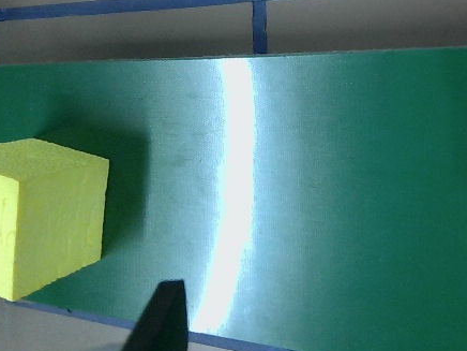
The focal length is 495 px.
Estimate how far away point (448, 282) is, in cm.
22.3
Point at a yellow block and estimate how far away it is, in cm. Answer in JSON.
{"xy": [23, 216], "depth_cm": 23.9}
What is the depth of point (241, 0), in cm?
32.3
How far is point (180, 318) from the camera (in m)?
0.138
